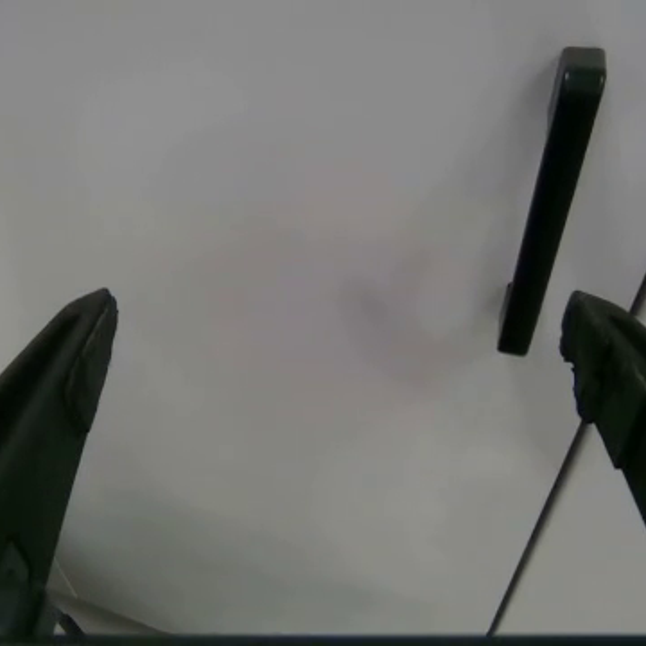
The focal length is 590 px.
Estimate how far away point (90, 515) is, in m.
0.452
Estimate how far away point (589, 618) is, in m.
0.315
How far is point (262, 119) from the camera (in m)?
0.208
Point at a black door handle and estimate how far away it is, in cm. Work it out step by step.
Position in the image: (551, 198)
Edge pixels: (518, 354), (586, 49)
Apparent span = √((586 - 518)² + (354 - 49)²) = 312 px
Real span ≈ 10.0 cm
Distance = focal length × real span / apparent span = 590 × 10.0 / 312 = 18.9 cm
